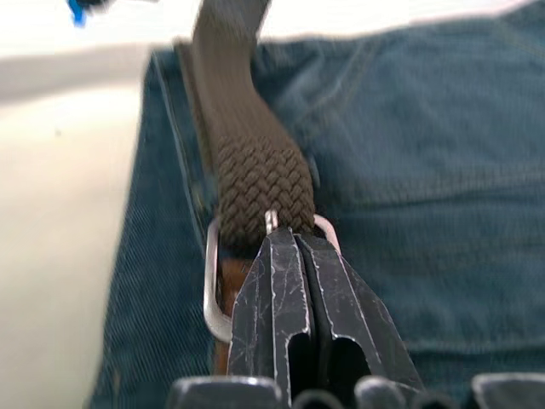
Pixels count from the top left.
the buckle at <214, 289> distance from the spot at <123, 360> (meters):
0.043
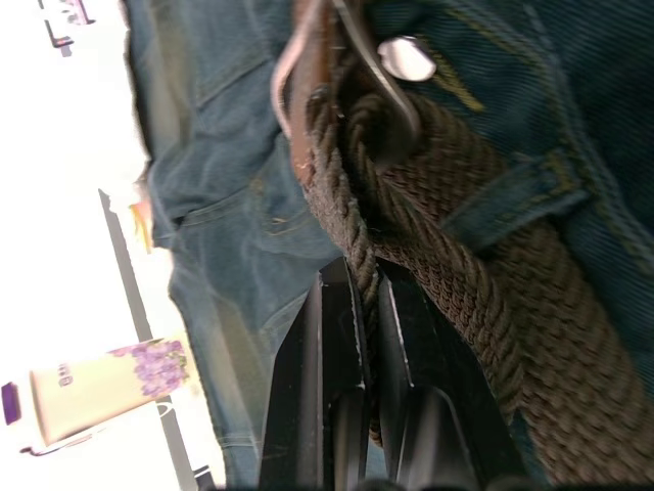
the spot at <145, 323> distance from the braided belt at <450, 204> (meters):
0.775
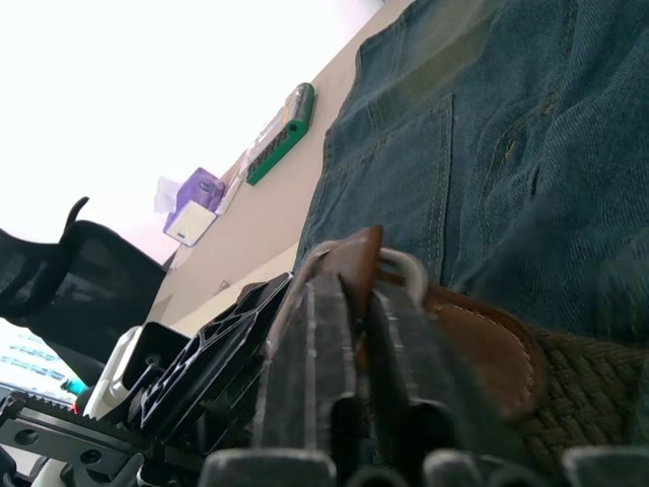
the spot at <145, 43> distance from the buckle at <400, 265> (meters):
0.948
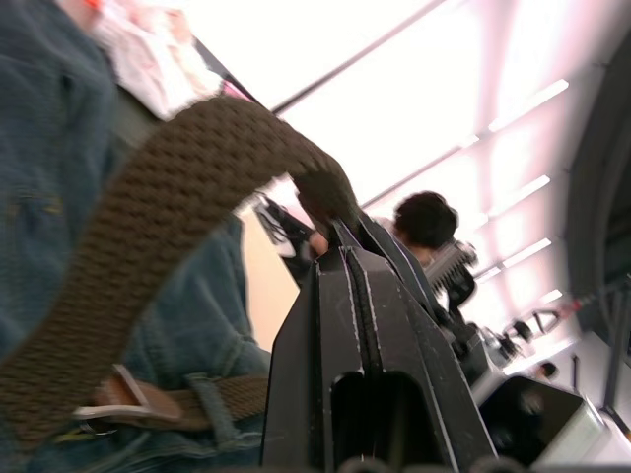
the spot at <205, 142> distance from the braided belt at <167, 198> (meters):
0.014
